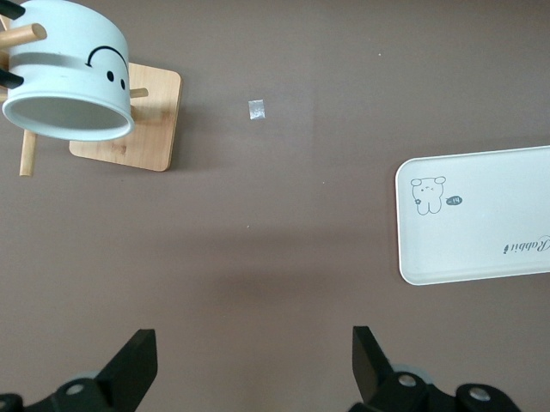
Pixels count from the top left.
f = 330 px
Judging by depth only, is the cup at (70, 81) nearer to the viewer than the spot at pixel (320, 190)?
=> yes
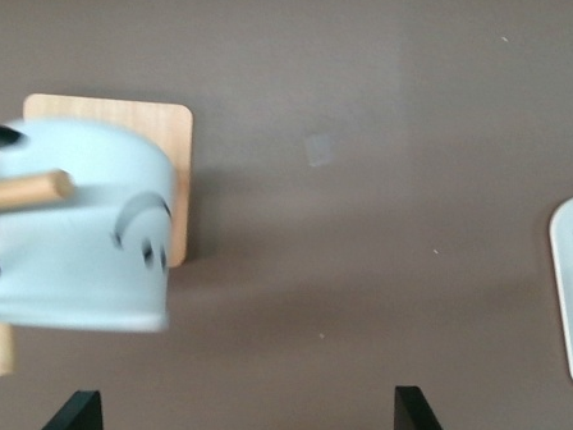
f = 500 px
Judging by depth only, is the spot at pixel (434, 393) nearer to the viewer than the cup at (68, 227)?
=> no
